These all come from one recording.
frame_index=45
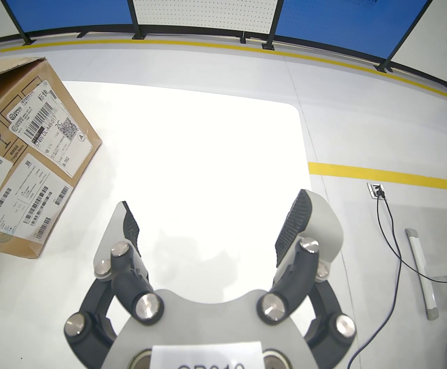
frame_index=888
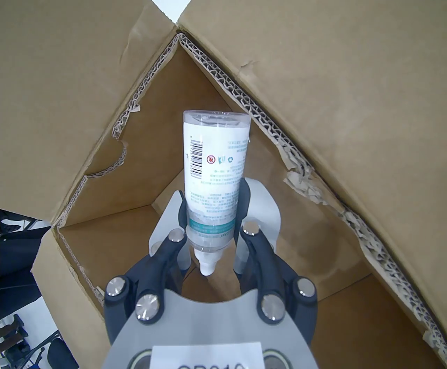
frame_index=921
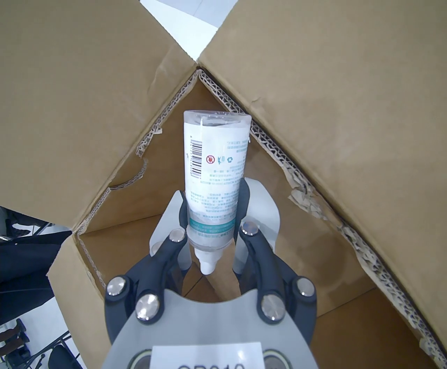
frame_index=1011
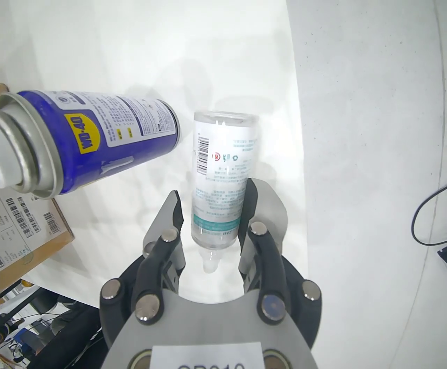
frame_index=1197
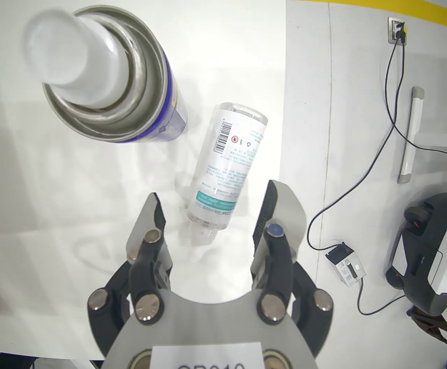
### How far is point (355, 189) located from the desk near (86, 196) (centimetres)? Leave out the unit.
109

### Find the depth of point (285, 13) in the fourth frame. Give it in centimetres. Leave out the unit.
9

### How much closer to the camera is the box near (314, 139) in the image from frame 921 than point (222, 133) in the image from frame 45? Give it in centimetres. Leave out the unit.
28

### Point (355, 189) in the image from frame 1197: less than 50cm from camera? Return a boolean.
False

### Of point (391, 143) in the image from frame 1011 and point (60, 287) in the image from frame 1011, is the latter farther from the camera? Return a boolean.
False

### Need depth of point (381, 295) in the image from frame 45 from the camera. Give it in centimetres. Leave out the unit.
76

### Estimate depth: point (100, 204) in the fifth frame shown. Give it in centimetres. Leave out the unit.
18

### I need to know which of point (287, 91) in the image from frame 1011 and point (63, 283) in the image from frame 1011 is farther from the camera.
point (63, 283) in the image from frame 1011

